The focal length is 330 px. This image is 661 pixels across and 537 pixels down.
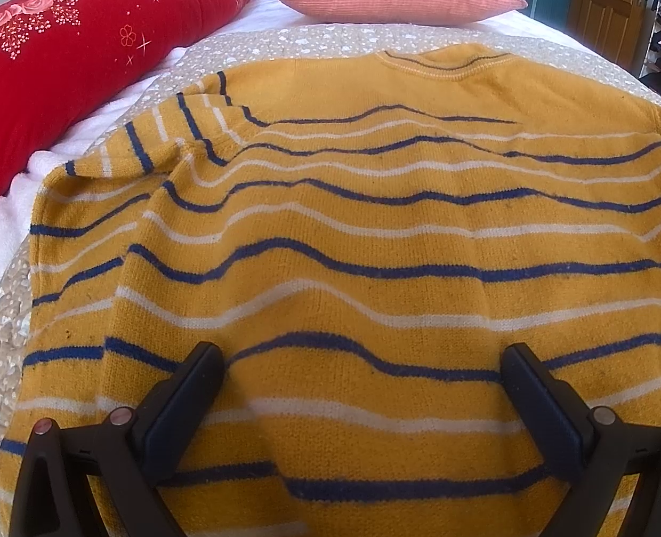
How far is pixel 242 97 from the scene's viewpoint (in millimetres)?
227

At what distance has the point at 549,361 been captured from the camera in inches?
3.52

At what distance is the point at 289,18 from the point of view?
565mm

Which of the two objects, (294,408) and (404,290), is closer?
(294,408)

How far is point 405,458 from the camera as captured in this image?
6.3cm

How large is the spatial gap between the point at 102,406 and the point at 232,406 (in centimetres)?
4.3

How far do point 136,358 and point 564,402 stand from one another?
0.409 ft

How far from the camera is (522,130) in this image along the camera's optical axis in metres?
0.163

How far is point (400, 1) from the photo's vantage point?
374 mm

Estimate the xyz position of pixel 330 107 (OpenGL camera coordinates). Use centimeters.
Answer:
(-0.2, 10.9, -20.4)

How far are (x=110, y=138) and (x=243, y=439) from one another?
0.589ft

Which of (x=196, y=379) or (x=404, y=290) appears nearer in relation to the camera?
(x=196, y=379)

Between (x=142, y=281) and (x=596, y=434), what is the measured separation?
0.482 ft

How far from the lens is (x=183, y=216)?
142 mm

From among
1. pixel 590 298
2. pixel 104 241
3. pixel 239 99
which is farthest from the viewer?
pixel 239 99

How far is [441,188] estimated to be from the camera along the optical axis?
138mm

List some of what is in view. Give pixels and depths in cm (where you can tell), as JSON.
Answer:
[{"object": "red bolster", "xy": [63, 51]}, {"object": "yellow striped sweater", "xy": [394, 232], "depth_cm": 12.6}]

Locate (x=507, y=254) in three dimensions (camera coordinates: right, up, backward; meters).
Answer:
(0.069, 0.005, -0.116)
